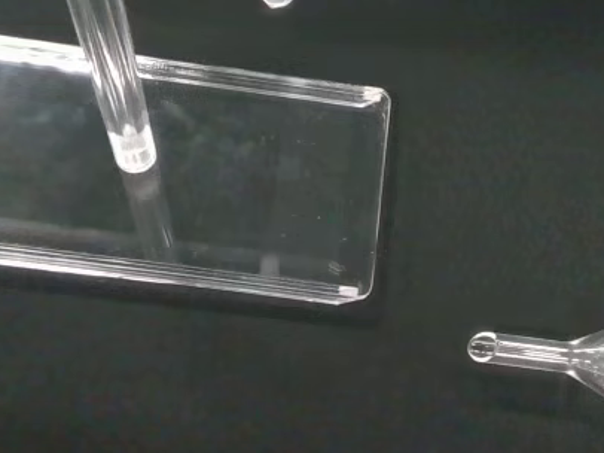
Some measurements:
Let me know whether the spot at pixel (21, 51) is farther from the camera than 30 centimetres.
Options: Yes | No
Yes
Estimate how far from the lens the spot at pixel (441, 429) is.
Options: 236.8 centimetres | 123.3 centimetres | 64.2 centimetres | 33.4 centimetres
33.4 centimetres
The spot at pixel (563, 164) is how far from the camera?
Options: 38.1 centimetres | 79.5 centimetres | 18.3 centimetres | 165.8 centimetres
38.1 centimetres
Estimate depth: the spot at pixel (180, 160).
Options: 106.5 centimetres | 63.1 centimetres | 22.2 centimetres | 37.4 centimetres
37.4 centimetres
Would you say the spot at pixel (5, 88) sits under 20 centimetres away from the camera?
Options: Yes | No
No
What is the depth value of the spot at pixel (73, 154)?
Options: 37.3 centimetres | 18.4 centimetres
37.3 centimetres
